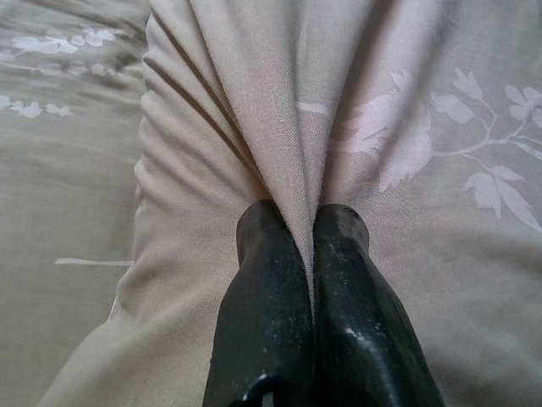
1. Please report the distance between the lens and point x=290, y=156.
8.3 centimetres
2. When you look at this picture and think about how far things are from the camera, which would you say is nearer, the cloth at x=297, y=127 or point x=388, y=256?
the cloth at x=297, y=127
3. Give the depth of point x=17, y=56 relative to the camera.
23.0 centimetres
4. How far into the scene is point x=13, y=114, counting from the camera?
21.5 centimetres
